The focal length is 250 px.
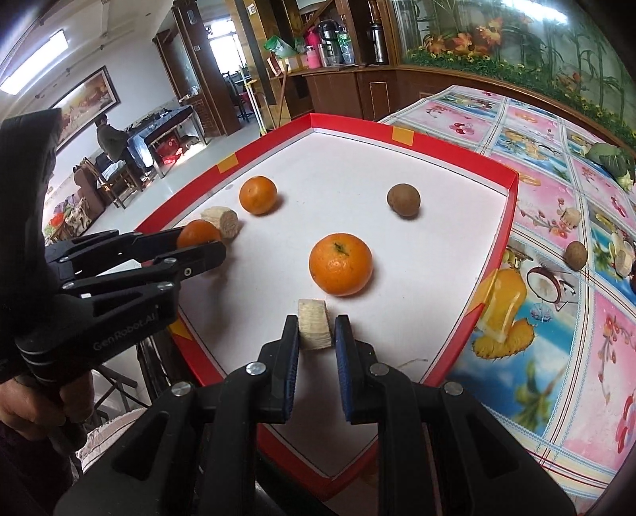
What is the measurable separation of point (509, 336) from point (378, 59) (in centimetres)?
167.5

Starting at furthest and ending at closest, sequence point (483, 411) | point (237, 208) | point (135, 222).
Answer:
point (135, 222)
point (237, 208)
point (483, 411)

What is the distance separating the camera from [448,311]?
4.88 inches

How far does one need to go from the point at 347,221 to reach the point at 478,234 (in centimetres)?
10.1

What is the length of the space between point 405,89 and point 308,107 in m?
1.031

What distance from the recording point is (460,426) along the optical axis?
47 millimetres

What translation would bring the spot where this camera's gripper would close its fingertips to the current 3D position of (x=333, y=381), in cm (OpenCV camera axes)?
(0.8, 2.4, -1.5)

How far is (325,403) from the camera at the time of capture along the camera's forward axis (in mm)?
107

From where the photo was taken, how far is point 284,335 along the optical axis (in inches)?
4.02

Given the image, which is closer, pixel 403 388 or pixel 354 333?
pixel 403 388

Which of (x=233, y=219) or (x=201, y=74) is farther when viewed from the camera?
(x=201, y=74)

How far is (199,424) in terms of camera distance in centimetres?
6.1

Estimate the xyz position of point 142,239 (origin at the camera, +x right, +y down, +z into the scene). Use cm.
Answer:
(-12.1, -1.6, 14.0)

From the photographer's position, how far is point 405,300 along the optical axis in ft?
0.437

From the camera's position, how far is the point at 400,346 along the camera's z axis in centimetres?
11.8

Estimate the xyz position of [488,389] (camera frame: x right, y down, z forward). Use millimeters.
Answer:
(91, 67, 91)

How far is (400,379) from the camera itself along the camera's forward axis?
0.230 feet

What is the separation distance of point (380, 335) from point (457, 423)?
0.250ft

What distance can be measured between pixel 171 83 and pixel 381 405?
17.254ft

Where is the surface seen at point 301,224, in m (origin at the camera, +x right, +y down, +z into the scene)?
(-0.010, -0.028, 0.185)

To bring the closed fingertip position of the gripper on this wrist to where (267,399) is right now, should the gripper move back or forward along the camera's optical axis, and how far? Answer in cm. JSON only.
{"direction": "back", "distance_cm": 6.2}

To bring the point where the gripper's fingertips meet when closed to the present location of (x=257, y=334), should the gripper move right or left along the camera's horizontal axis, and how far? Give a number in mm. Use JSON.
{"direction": "left", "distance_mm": 35}

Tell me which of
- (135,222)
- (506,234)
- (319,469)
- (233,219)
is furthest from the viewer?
(135,222)

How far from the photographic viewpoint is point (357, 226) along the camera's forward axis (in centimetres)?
17.4

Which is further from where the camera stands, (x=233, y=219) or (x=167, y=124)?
(x=167, y=124)

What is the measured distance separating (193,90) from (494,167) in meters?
4.403

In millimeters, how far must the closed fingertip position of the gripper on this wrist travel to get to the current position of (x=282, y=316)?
24
